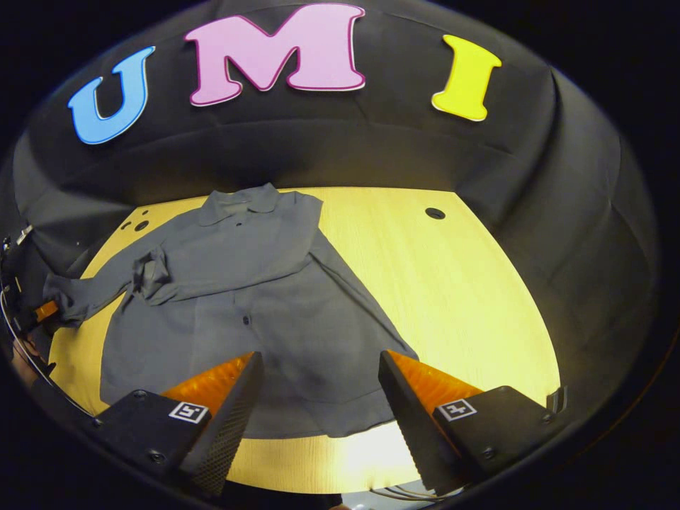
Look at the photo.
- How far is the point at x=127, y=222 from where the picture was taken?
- 0.518 m
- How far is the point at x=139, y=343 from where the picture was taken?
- 0.236 m
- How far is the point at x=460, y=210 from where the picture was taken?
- 0.578 m
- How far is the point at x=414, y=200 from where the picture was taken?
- 0.602 m
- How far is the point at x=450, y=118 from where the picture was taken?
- 0.406 m
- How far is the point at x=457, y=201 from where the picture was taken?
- 0.615 m
